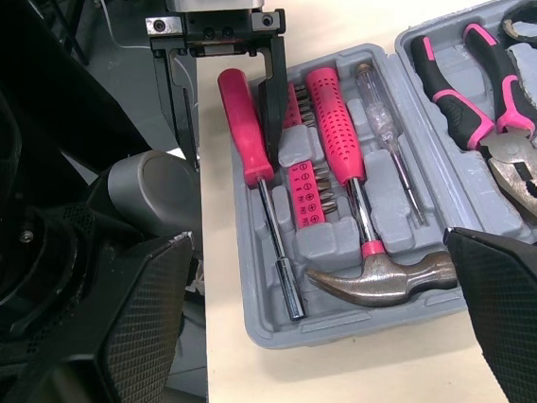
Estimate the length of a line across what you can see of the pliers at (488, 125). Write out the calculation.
Real span ≈ 4.7 cm
Edge pixels: (457, 144), (529, 102)
Apparent span = √((529 − 457)² + (144 − 102)²) = 83 px
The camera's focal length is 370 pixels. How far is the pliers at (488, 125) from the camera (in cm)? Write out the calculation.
Distance from the camera = focal length × real span / apparent span = 370 × 4.7 / 83 = 21.0 cm
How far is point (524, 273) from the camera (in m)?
0.068
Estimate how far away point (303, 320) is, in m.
0.193
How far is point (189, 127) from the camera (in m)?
0.243
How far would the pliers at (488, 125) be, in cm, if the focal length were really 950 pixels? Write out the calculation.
Distance from the camera = focal length × real span / apparent span = 950 × 4.7 / 83 = 53.8 cm
